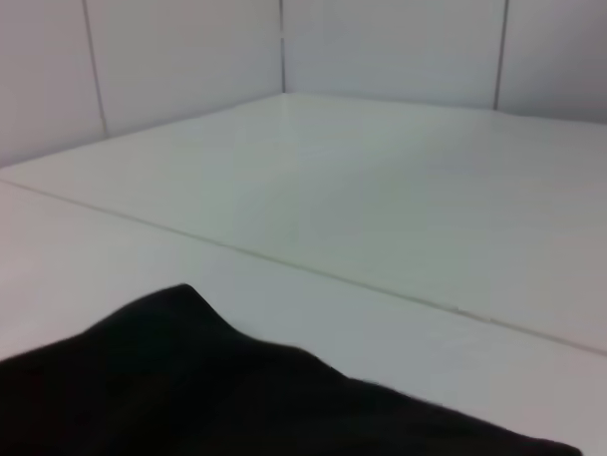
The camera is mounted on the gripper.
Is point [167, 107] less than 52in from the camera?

Yes

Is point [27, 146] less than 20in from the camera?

No

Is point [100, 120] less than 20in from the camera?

No

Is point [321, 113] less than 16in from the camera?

No

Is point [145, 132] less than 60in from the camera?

Yes

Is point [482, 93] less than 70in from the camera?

Yes

